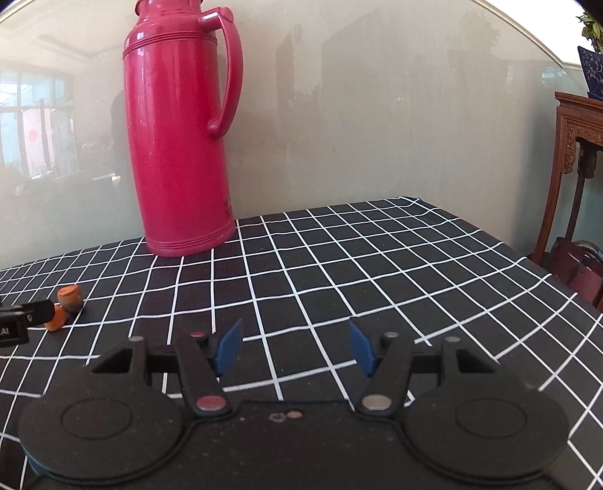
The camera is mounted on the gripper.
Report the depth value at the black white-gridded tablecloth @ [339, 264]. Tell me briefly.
Roughly 29.9 centimetres.
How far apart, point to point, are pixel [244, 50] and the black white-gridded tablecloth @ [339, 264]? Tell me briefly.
About 35.4 centimetres apart.
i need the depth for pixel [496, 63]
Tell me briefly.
I'd estimate 44.0 centimetres.
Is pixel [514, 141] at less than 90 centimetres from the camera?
Yep.
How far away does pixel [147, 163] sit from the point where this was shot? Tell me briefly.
29.4 centimetres, roughly.
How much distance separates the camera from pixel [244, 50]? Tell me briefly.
Pixel [244, 50] sits about 34.4 centimetres away.
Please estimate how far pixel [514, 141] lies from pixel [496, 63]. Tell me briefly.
~22.3 centimetres
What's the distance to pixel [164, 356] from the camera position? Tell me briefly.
The depth is 8.0 centimetres.
